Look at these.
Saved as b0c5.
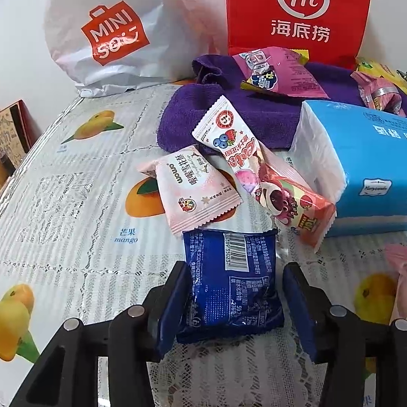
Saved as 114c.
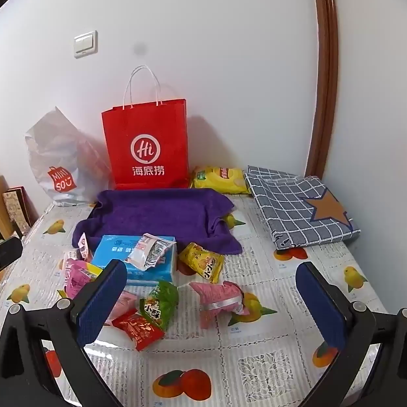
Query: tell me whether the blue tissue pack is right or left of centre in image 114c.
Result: left
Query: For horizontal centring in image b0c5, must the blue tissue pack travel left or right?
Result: left
